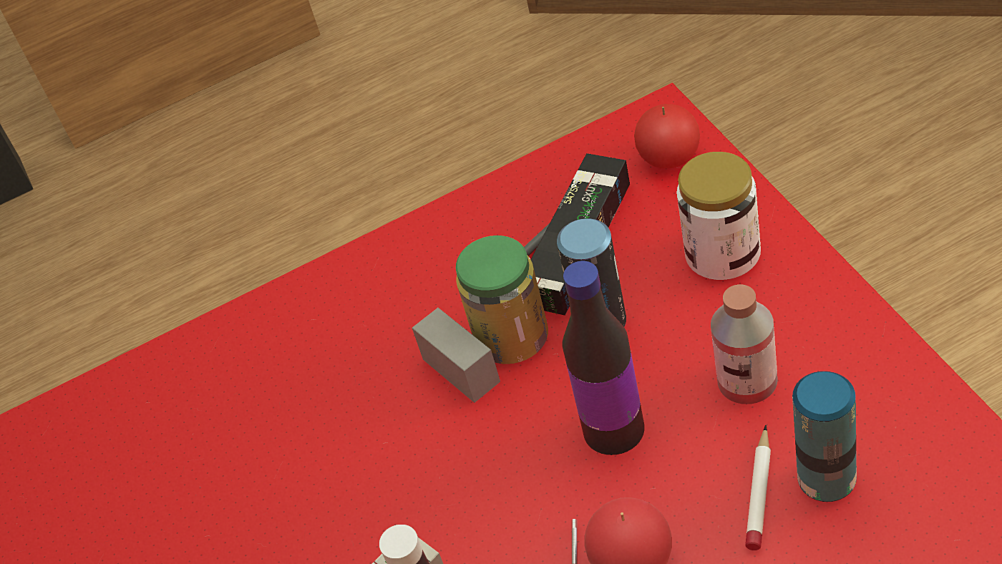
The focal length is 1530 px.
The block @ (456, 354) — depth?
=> That's 1.51 m.
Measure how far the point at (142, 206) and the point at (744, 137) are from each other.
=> Estimated: 1.06 m.
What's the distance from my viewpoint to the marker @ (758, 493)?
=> It's roughly 1.40 m from the lens.
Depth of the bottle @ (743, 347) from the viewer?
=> Close to 1.41 m.
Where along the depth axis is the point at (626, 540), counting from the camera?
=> The point at (626, 540) sits about 1.33 m away.
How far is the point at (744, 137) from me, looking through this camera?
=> The camera is 2.57 m from the point at (744, 137).
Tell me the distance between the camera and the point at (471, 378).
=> Somewhere near 1.51 m.
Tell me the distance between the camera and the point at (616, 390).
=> It's roughly 1.40 m from the lens.
